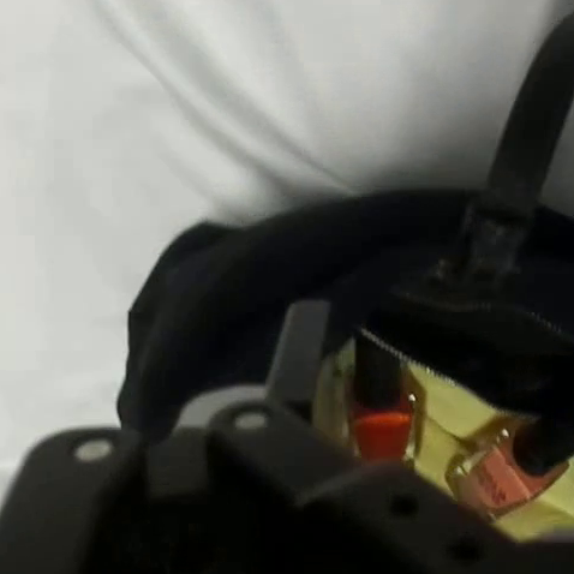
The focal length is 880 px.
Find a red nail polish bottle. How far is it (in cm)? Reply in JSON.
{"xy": [509, 468], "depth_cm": 34.2}
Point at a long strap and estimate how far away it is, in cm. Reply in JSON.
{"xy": [498, 220], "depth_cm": 24.7}
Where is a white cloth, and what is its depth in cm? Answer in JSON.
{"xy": [55, 12], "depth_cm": 35.4}
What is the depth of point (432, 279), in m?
0.279
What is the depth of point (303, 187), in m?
0.371
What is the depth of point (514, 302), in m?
0.292
